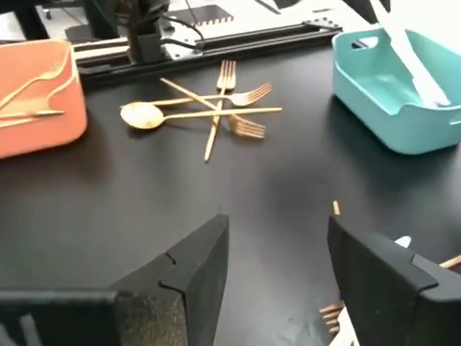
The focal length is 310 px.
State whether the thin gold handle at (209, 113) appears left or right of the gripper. left
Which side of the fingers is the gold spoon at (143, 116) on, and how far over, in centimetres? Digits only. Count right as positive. -15.8
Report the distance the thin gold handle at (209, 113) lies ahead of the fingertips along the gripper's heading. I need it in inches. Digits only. 13.2
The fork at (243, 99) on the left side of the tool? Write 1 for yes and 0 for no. 1
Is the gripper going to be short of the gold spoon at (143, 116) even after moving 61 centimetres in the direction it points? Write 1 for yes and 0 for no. 0
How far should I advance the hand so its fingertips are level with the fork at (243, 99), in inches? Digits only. 14.8
